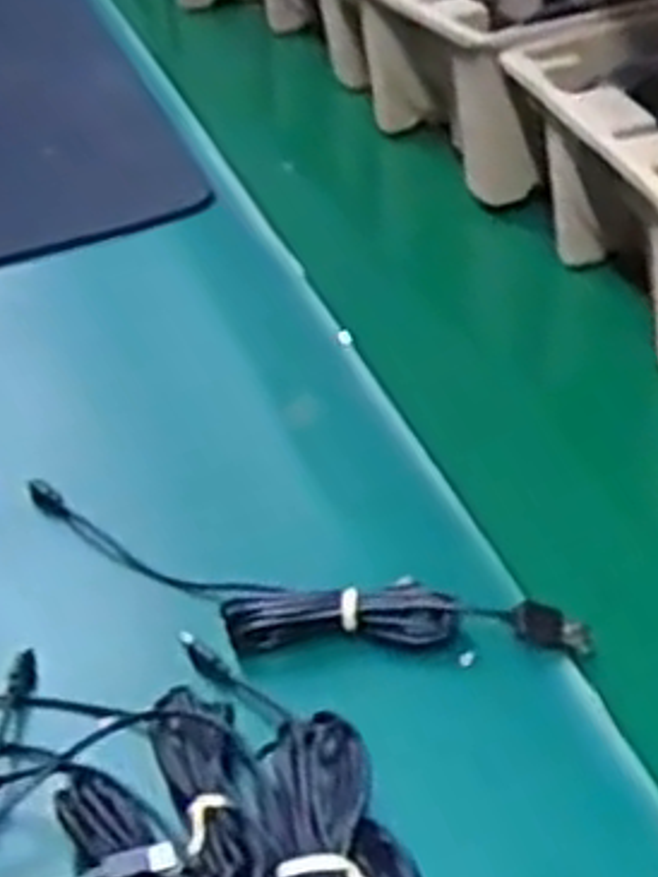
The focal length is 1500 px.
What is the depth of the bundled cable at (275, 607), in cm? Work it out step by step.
Edge pixels: (38, 510), (590, 643)
Actual size ≈ 22.8 cm
Apparent size = √((590 - 38)² + (643 - 510)²) = 568 px
Distance from the camera = focal length · actual size / apparent size = 1500 · 22.8 / 568 = 60.2 cm
